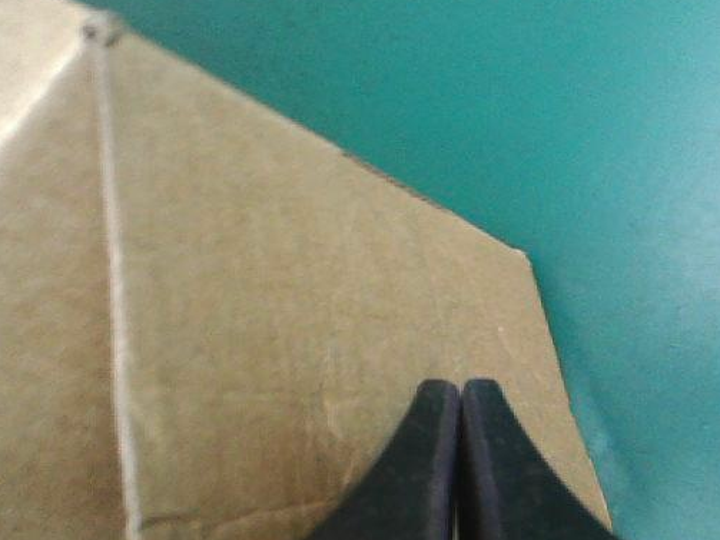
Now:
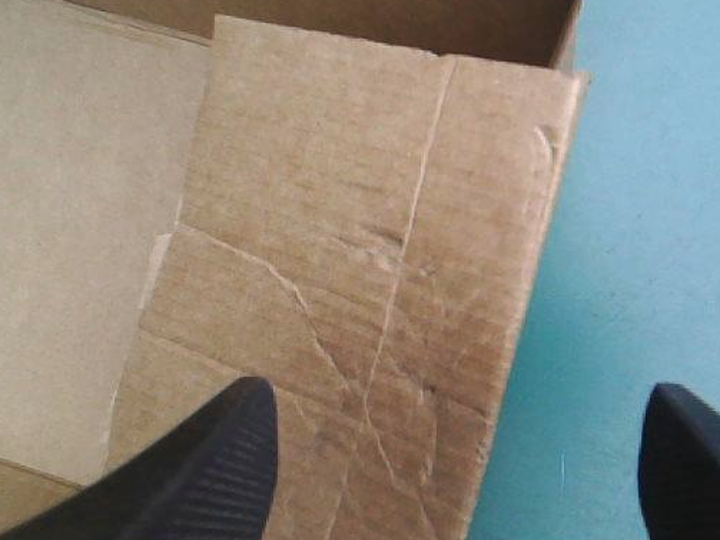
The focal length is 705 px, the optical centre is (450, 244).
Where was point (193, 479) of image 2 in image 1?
on the gripper
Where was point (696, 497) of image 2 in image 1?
on the gripper
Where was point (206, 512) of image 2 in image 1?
on the gripper
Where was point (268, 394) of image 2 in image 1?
on the gripper
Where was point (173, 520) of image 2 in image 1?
on the gripper
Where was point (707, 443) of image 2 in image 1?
on the gripper
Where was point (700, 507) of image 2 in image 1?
on the gripper
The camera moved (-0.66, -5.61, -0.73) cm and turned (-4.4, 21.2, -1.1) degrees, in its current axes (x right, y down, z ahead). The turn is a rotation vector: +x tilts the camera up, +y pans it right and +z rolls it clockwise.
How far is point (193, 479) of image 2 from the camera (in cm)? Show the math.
Match in image 1: it moves with the camera, so can't triangulate
Estimated depth ~ 8.7 cm
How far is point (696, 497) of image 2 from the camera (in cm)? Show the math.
Match in image 1: it moves with the camera, so can't triangulate
Estimated depth ~ 9.8 cm
